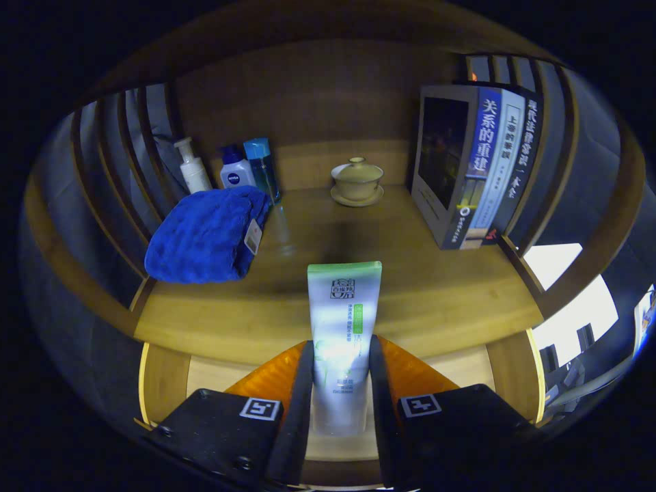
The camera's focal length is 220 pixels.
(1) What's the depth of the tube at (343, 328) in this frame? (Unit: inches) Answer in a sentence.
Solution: Looking through the camera, the tube at (343, 328) is about 5.0 inches away.
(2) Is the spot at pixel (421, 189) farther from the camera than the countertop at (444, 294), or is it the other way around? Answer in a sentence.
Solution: Comparing the countertop at (444, 294) and the spot at pixel (421, 189), the more distant object is the spot at pixel (421, 189).
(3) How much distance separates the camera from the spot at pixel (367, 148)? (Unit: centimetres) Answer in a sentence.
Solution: From the viewpoint of this photo, the spot at pixel (367, 148) is 37.0 centimetres away.
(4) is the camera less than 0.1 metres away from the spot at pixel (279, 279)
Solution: no
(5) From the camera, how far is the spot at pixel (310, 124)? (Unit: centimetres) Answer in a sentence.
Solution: The range from the camera to the spot at pixel (310, 124) is 33.6 centimetres.
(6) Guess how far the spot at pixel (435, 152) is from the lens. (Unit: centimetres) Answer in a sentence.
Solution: The distance from the camera to the spot at pixel (435, 152) is 25.5 centimetres.
